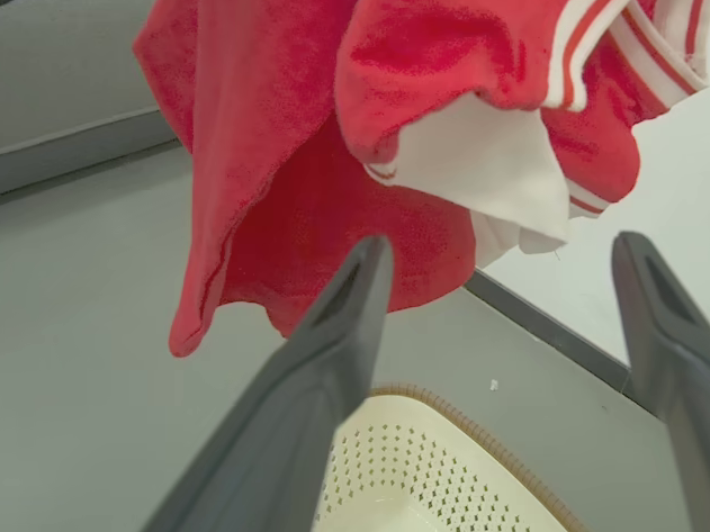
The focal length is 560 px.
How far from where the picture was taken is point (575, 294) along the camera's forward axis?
0.623 metres

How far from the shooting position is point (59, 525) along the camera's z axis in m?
0.478

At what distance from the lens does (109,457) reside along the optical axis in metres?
0.518

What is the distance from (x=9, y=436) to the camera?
0.539 meters

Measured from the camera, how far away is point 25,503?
49.3cm

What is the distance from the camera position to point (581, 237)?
0.592m

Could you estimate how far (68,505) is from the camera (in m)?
0.490

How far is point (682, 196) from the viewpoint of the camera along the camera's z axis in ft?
1.604
